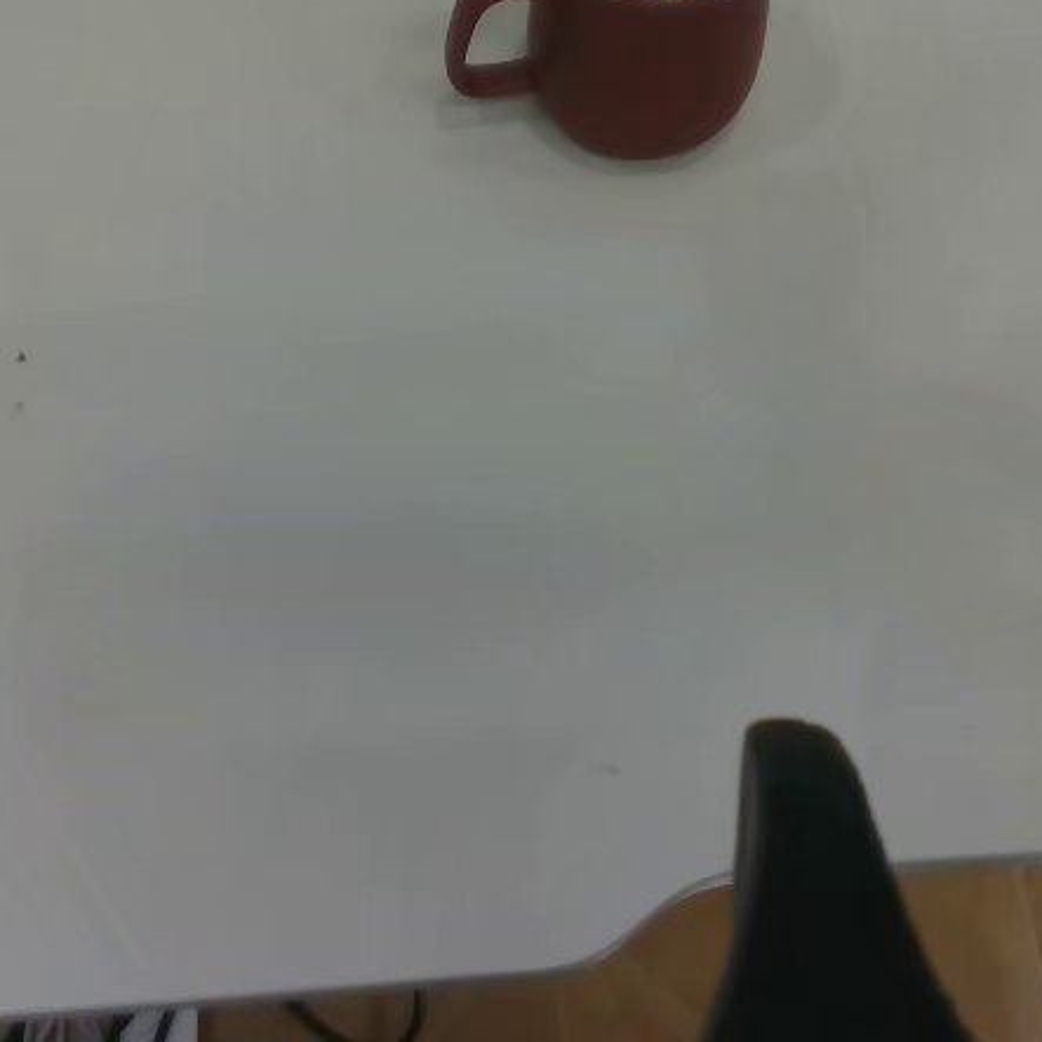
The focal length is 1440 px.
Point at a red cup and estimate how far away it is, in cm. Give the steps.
Location: (640, 76)
Edge pixels: (448, 36), (763, 36)
Apparent size = 763 - 448 = 315 px
Real size ≈ 12.3 cm
Distance = focal length × real size / apparent size = 1440 × 12.3 / 315 = 56.2 cm
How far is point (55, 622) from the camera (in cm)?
51.0
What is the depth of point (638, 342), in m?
0.56
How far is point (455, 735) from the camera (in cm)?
49.3
